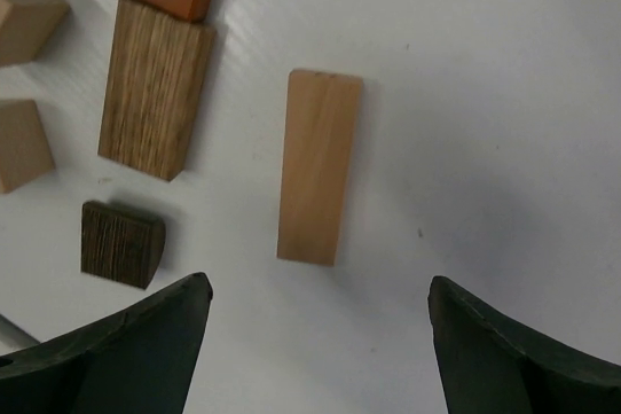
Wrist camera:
Is the grainy tan block at (x=322, y=110) broader than 2 inches? (Y/N)
N
So in this shot, is the dark brown block at (x=124, y=237) right or left of the grainy tan block at (x=322, y=110)?
left
Compared with the dark brown block at (x=124, y=237), is the grainy tan block at (x=322, y=110) down or up in the picture?
up
